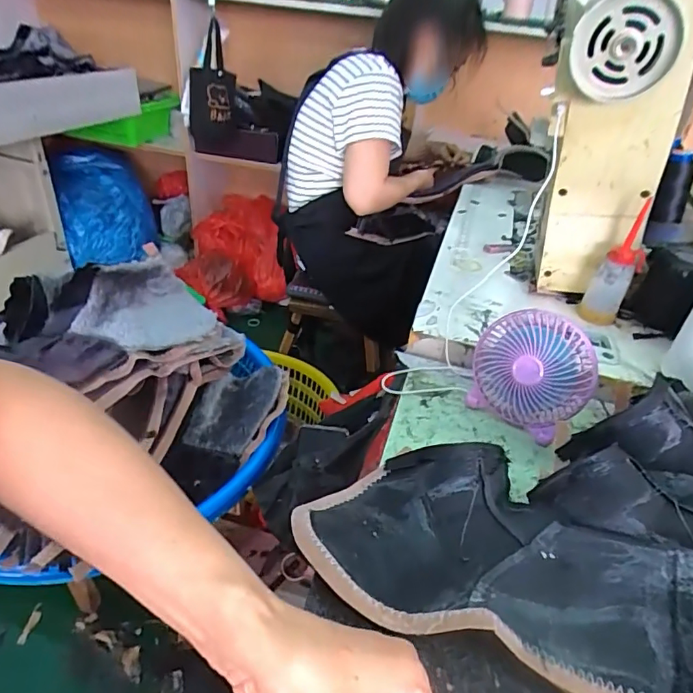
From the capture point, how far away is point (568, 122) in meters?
0.667

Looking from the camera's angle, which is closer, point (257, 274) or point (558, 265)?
point (558, 265)

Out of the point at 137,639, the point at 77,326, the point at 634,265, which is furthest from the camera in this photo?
the point at 137,639

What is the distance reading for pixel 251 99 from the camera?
1551mm

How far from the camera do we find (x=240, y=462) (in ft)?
2.389

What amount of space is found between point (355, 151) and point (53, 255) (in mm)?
1176

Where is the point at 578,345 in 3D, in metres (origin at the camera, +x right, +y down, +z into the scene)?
(0.253, -0.001, 0.546)

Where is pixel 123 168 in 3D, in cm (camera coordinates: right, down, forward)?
(-76.1, -60.8, 170.9)

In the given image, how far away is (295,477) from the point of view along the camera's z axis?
643 mm

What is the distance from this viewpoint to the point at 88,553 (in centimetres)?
26.4

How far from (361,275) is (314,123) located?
35.2cm

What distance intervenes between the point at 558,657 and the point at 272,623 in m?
0.221

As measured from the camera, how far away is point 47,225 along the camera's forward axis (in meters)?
1.619

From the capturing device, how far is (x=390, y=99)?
3.413 ft

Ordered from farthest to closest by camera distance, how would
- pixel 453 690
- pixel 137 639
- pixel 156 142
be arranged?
1. pixel 156 142
2. pixel 137 639
3. pixel 453 690

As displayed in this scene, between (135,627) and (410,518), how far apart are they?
2.876 feet

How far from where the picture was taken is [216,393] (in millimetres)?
797

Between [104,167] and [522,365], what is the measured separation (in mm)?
1636

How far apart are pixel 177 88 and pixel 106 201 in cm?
43.6

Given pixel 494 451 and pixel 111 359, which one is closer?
pixel 494 451

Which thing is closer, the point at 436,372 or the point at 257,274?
the point at 436,372

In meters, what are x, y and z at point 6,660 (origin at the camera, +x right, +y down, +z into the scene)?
(-0.667, 0.616, 0.983)

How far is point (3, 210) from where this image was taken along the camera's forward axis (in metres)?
1.599
